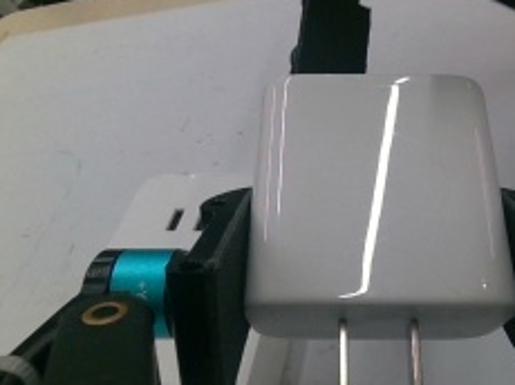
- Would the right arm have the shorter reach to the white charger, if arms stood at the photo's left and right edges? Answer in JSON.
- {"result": "yes"}
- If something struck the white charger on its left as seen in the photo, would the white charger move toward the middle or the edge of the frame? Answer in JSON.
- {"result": "the edge"}
